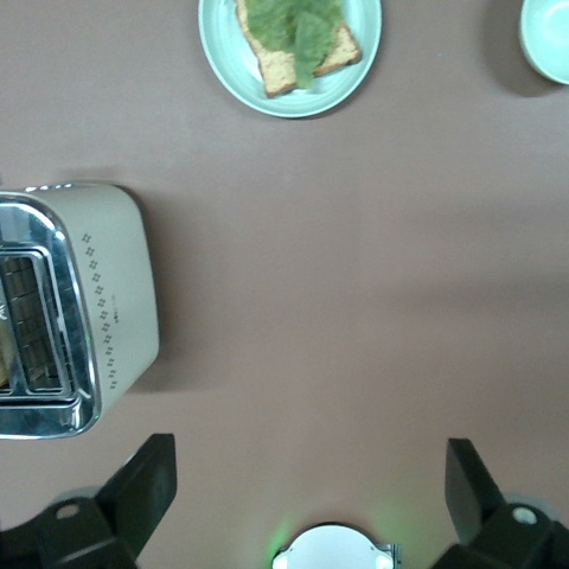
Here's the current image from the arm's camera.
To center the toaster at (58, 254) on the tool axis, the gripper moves 24.9cm to the left and 7.2cm up.
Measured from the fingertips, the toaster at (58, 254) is 36.9cm away.
